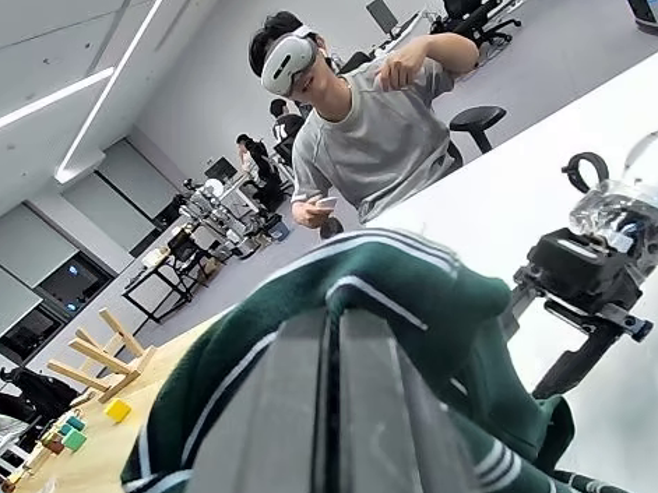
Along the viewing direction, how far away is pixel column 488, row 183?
That's 65.8 centimeters.
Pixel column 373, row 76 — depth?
It's about 118.7 centimeters away.
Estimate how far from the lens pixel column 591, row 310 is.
I'd say 25.0 centimeters.
